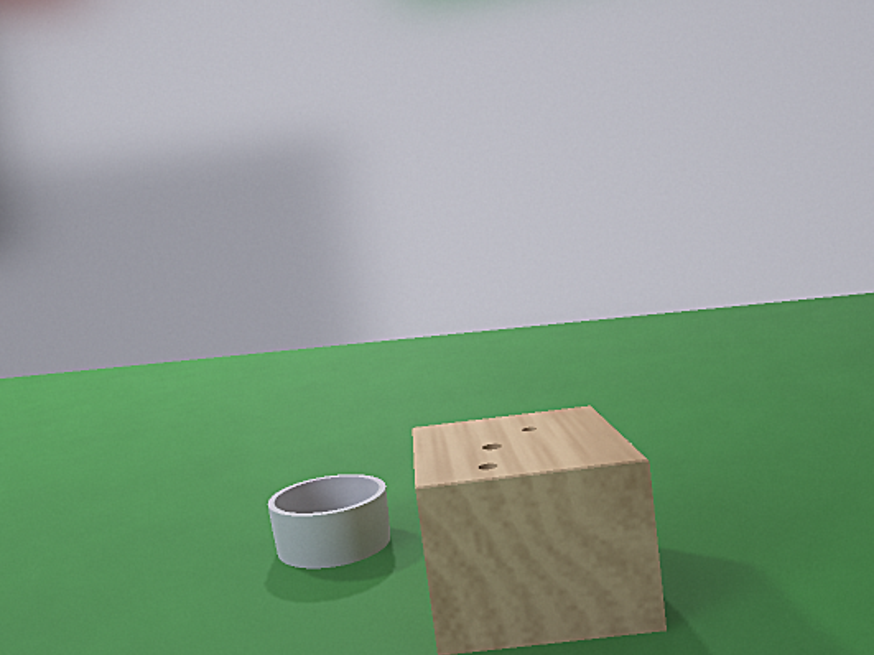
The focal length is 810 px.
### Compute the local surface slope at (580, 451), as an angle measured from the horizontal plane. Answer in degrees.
0 degrees.

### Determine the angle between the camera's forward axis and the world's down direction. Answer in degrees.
83 degrees.

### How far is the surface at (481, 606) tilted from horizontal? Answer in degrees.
90 degrees.

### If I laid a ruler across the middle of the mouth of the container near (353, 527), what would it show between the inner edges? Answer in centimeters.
4 cm.

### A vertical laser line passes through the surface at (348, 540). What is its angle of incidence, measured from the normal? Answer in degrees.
87 degrees.

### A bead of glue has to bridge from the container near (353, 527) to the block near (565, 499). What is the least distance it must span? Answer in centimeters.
2 cm.

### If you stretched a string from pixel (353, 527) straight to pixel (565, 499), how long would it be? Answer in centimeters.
10 cm.

